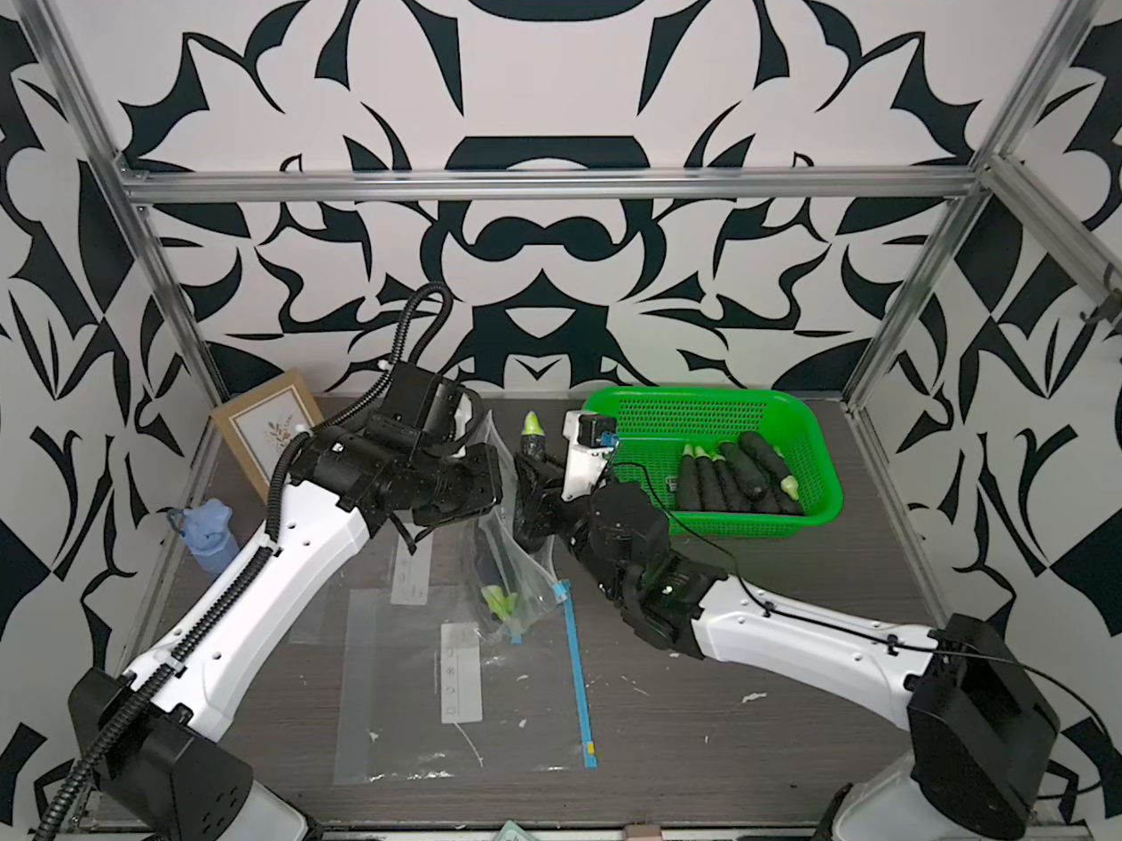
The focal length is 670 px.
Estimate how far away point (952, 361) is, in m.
1.02
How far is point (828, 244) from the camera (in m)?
1.04
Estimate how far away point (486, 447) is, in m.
0.67
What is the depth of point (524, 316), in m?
1.14
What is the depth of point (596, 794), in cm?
81.9
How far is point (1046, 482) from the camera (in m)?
0.85
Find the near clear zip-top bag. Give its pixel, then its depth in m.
(492, 701), 0.886 m
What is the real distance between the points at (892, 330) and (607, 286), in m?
0.49
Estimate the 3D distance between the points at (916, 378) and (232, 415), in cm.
108.9
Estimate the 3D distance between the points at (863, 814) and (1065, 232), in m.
0.70
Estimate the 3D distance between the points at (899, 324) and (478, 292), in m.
0.70
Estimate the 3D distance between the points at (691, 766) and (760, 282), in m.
0.74
